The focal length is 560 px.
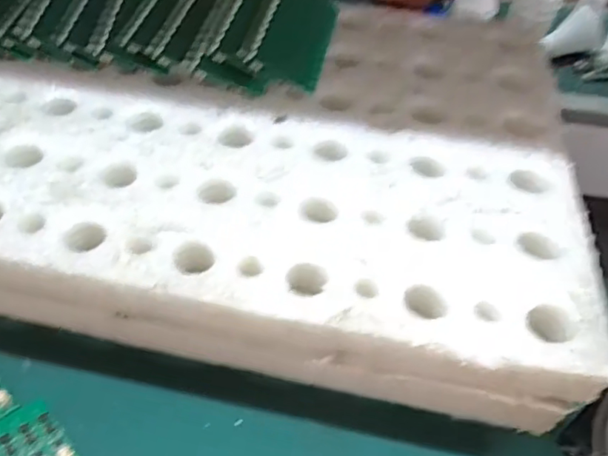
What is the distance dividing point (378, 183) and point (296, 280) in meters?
0.10

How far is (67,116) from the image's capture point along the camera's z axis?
420mm

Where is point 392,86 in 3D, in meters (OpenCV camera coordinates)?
(0.071, -0.117, 0.492)

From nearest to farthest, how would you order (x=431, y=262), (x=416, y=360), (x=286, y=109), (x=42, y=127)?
(x=416, y=360) → (x=431, y=262) → (x=42, y=127) → (x=286, y=109)

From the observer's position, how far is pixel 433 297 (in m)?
0.35

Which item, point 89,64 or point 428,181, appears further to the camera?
point 89,64

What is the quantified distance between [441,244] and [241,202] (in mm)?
133

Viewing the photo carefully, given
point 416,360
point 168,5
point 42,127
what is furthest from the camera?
point 168,5

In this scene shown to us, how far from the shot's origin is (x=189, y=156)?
1.324 ft

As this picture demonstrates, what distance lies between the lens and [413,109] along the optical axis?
0.47 m

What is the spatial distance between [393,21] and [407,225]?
0.26m

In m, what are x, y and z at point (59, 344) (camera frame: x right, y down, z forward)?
(-0.249, 0.119, 0.539)

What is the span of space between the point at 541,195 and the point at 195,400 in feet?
0.92

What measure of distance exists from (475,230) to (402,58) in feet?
0.66

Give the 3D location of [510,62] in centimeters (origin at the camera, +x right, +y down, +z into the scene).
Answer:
(17.1, -13.8, 51.6)

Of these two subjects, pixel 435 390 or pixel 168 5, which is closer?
pixel 435 390

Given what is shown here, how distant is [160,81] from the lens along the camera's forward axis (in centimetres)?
46.5

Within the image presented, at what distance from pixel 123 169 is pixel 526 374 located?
0.28 metres

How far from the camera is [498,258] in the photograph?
37.2 centimetres

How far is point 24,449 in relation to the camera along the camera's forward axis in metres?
0.34

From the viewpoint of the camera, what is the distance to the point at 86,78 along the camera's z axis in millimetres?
459

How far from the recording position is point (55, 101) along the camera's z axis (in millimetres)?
433

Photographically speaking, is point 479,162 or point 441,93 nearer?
point 479,162
